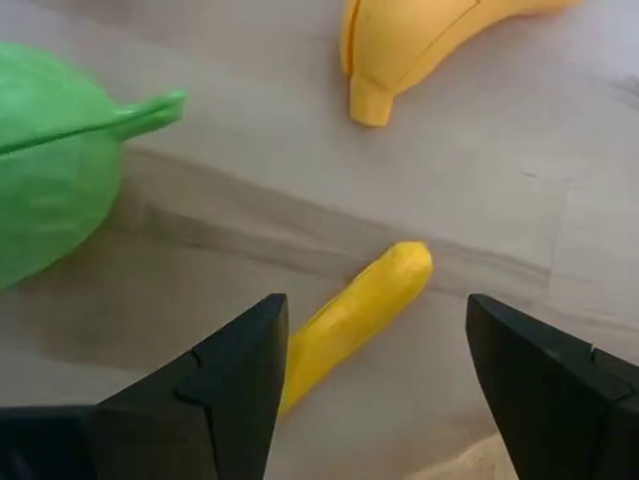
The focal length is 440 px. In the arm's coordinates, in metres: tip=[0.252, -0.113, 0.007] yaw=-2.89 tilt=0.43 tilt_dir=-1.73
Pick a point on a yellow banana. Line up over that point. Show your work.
Yellow banana: at (437, 39)
Going straight down, the gripper lands at: (376, 305)
Offset right in the image ≈ 0.016 m
Offset up in the image ≈ 0.074 m
Image right, in the arm's axes = (cos(yaw), sin(yaw)) = (cos(-2.89), sin(-2.89)) = (-0.969, -0.249)
Image up, in the arm's axes = (-sin(yaw), cos(yaw)) = (0.249, -0.969)
Move = offset right * image right + offset up * image up = 0.016 * (-0.969, -0.249) + 0.074 * (0.249, -0.969) = (0.003, -0.076) m
New position = tip + move = (0.252, -0.113) + (0.003, -0.076) = (0.255, -0.189) m
Length of the move = sqrt(0.003^2 + (-0.076)^2) = 0.076 m
Already lined up (within 0.02 m)? 0.076 >= 0.02, so no
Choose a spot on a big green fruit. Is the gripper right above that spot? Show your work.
Big green fruit: at (4, 180)
Going straight down, the gripper lands at: (376, 305)
Offset right in the image ≈ -0.077 m
Offset up in the image ≈ 0.028 m
Image right, in the arm's axes = (cos(yaw), sin(yaw)) = (cos(-2.89), sin(-2.89)) = (-0.969, -0.249)
Image up, in the arm's axes = (-sin(yaw), cos(yaw)) = (0.249, -0.969)
Move = offset right * image right + offset up * image up = -0.077 * (-0.969, -0.249) + 0.028 * (0.249, -0.969) = (0.082, -0.008) m
New position = tip + move = (0.252, -0.113) + (0.082, -0.008) = (0.334, -0.121) m
Length of the move = sqrt(0.082^2 + (-0.008)^2) = 0.082 m
Lined up (within 0.02 m)? 0.082 >= 0.02, so no
